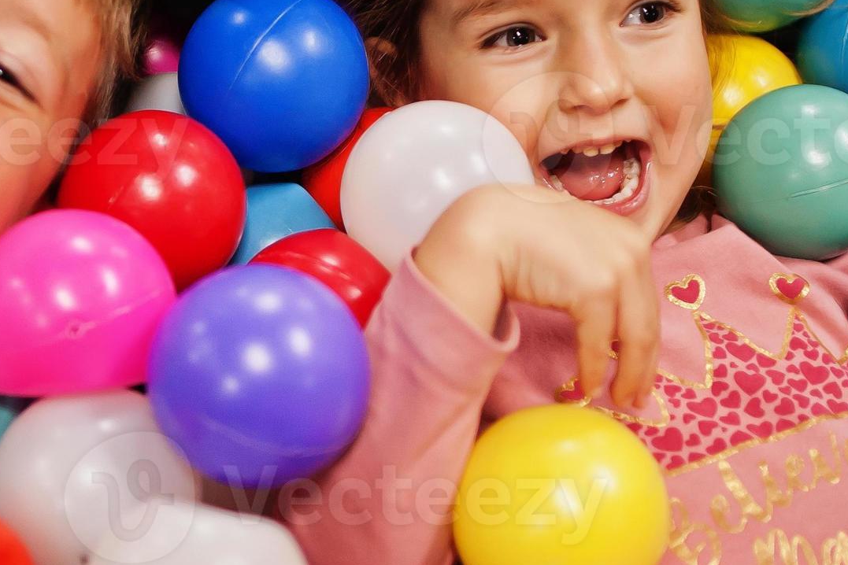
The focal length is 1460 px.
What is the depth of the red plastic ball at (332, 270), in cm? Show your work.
Edge pixels: (259, 250), (370, 315)
Actual size ≈ 4.9 cm
Size in pixels = √((370 - 259)² + (315 - 250)²) = 129 px
Distance from the camera = focal length × actual size / size in pixels = 1460 × 4.9 / 129 = 55.5 cm
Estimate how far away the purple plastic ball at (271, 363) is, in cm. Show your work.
Edge pixels: (257, 263), (257, 488)
Actual size ≈ 7.3 cm
Size in pixels = 488 - 263 = 225 px
Distance from the camera = focal length × actual size / size in pixels = 1460 × 7.3 / 225 = 47.4 cm
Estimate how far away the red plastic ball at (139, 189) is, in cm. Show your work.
Edge pixels: (81, 144), (235, 248)
Actual size ≈ 7.4 cm
Size in pixels = √((235 - 81)² + (248 - 144)²) = 186 px
Distance from the camera = focal length × actual size / size in pixels = 1460 × 7.4 / 186 = 58.1 cm
